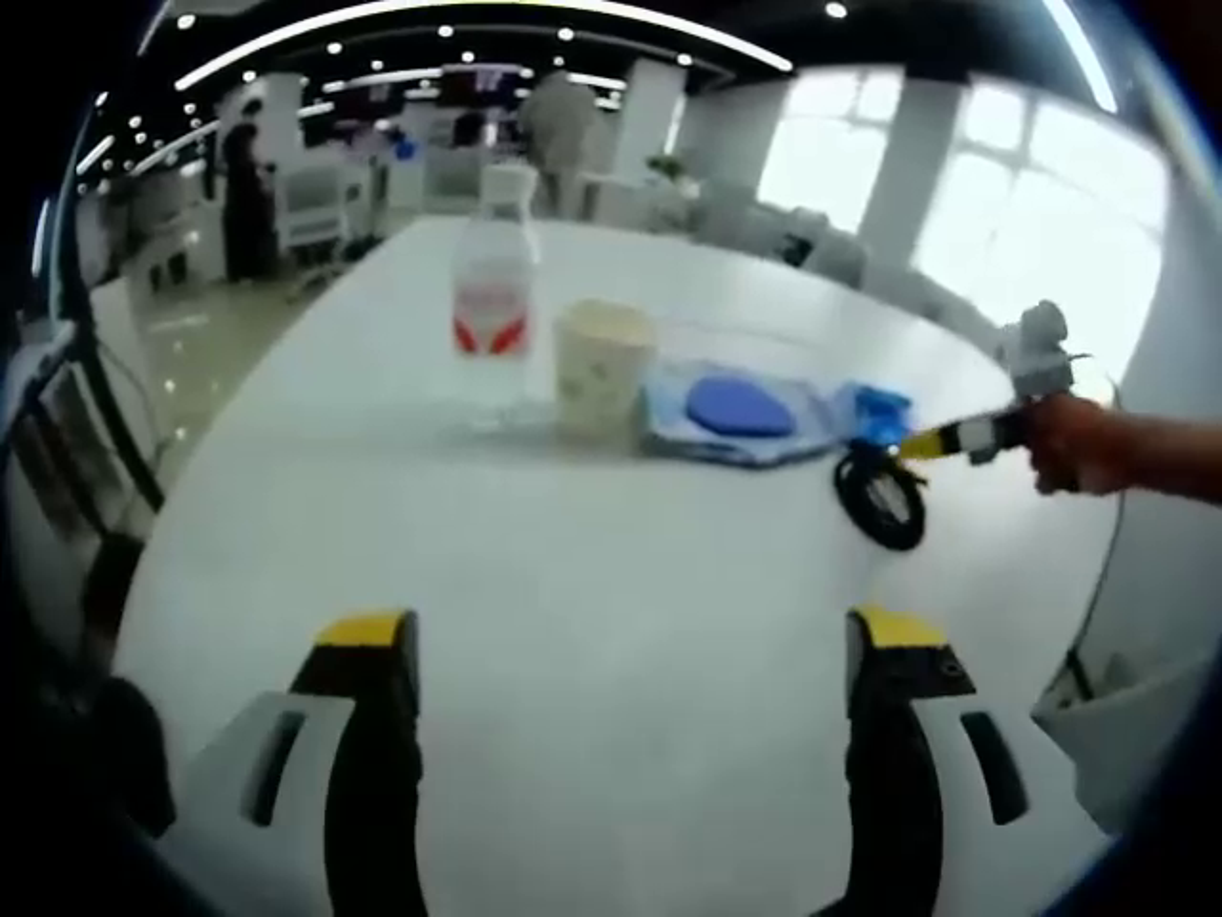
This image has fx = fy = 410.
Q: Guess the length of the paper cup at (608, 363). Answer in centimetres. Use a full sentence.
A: The true length of the paper cup at (608, 363), not its pixel size, is 9.7 cm.
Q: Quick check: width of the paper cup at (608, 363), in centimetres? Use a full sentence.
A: To fit around the paper cup at (608, 363), the fingers should spread 5.6 cm.
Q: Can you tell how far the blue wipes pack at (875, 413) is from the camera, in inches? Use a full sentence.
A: Seen from the camera, the blue wipes pack at (875, 413) lies at a depth of 15.4 in.
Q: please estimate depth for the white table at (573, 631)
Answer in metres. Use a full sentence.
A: The white table at (573, 631) has a depth from the camera of 0.181 m.
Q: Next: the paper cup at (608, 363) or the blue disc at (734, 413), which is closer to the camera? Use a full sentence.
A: Between the paper cup at (608, 363) and the blue disc at (734, 413), the one that comes first in depth is the paper cup.
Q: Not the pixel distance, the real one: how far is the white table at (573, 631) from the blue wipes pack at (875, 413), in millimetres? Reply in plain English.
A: Straight-line distance, the white table at (573, 631) to the blue wipes pack at (875, 413): 388 mm.
